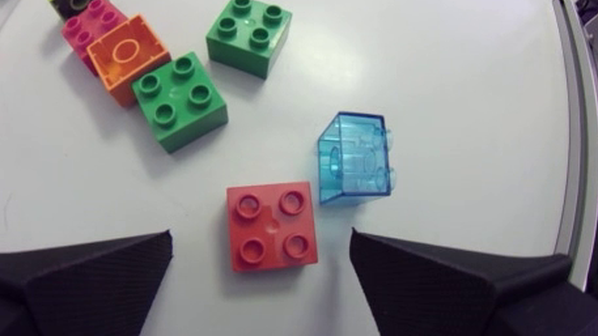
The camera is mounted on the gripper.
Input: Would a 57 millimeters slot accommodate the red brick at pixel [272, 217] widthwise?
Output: Yes.
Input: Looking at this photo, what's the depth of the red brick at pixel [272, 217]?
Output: 0.108 meters.
